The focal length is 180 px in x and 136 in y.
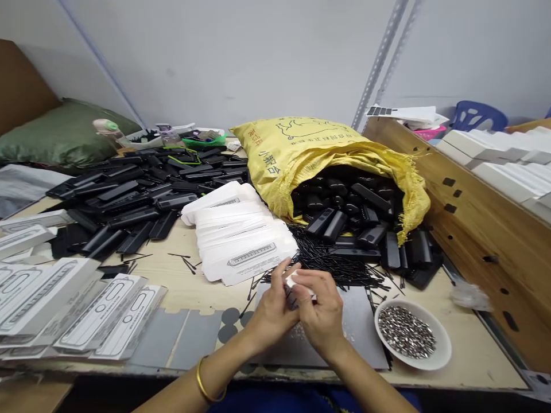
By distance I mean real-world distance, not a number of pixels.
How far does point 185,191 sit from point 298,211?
41.0cm

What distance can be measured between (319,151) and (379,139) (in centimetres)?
51.8

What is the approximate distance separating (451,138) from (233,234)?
65.1cm

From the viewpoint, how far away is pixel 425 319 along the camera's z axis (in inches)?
12.97

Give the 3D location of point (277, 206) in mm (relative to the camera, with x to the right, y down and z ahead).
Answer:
(5, 2, 484)

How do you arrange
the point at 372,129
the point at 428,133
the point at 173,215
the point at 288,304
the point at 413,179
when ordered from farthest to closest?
the point at 372,129 > the point at 428,133 > the point at 173,215 > the point at 413,179 > the point at 288,304

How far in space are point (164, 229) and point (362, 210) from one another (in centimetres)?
56.3

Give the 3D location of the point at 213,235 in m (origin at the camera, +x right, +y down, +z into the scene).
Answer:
(-0.157, 0.096, 0.463)

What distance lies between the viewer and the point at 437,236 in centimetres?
46.5

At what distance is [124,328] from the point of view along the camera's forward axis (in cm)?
33.3

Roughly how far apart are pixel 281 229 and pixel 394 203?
0.336 metres

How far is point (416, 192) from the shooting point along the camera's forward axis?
17.15 inches

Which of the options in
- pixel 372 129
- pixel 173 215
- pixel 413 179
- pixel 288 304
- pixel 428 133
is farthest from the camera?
pixel 372 129

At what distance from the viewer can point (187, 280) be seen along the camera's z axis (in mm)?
428

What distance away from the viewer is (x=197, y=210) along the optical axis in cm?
52.1

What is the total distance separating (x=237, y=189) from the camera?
56.5 centimetres

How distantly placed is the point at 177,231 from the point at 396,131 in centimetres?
89.0

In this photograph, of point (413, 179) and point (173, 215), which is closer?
point (413, 179)

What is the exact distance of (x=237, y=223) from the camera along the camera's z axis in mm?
480

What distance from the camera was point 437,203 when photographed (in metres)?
0.474

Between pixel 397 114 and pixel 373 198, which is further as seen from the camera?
pixel 397 114

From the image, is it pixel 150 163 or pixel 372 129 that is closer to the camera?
pixel 150 163

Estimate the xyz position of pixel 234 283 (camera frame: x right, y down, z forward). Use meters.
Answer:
(-0.093, 0.229, 0.412)
